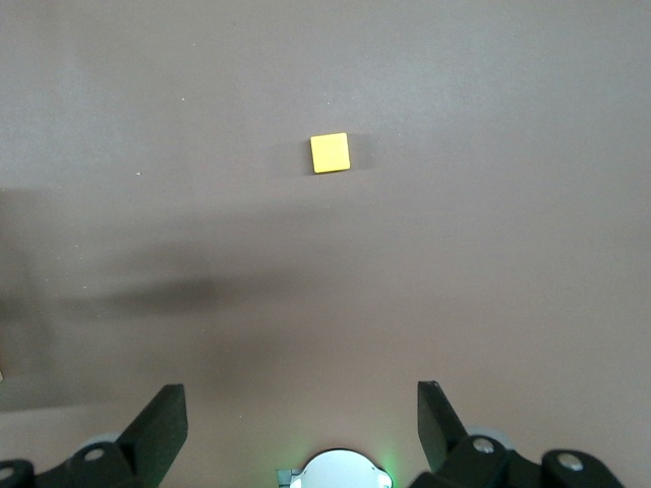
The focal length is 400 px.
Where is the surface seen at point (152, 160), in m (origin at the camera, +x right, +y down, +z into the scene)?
(-0.270, -0.131, 0.602)

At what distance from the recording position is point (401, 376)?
0.679 meters

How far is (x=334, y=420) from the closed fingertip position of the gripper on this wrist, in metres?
0.597

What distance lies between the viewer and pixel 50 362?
2.266 ft

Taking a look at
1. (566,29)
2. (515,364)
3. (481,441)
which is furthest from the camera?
(515,364)

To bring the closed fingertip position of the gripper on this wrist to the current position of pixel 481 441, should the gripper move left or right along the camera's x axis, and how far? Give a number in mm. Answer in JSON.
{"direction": "right", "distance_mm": 52}

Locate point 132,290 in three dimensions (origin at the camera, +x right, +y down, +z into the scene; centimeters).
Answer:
(-32.6, 7.5, 65.4)

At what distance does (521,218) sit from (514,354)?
0.770ft

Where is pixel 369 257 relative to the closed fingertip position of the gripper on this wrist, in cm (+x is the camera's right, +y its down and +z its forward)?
(7.7, -4.0, 46.6)

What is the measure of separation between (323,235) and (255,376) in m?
0.280

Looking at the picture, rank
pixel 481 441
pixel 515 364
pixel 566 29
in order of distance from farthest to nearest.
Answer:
pixel 515 364 > pixel 566 29 > pixel 481 441

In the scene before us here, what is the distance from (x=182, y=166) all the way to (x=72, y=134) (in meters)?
0.173

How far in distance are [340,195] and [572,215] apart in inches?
14.19

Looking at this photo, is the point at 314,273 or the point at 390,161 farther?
the point at 314,273

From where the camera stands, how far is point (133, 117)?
587 millimetres

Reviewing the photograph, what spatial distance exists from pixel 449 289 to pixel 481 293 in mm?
54

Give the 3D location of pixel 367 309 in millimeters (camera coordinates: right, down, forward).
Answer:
(65, 106, 651)

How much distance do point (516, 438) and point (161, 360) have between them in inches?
25.52

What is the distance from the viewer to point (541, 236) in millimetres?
614

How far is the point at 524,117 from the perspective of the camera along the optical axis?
22.53 inches

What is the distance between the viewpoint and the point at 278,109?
0.580 metres

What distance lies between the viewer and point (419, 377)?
0.679m

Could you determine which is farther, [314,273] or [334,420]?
[334,420]

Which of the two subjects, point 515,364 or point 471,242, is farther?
point 515,364

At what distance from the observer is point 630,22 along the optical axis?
538 millimetres

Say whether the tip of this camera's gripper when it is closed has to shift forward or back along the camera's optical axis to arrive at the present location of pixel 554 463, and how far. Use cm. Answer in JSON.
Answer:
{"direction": "back", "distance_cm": 6.9}

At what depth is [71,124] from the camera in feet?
1.941
